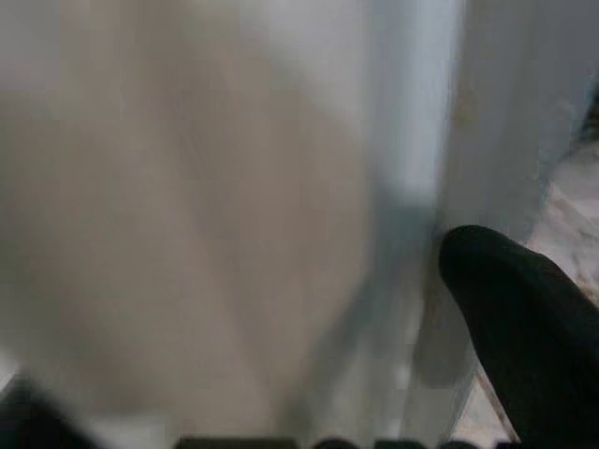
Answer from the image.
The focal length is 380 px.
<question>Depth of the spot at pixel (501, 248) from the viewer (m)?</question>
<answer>0.083</answer>
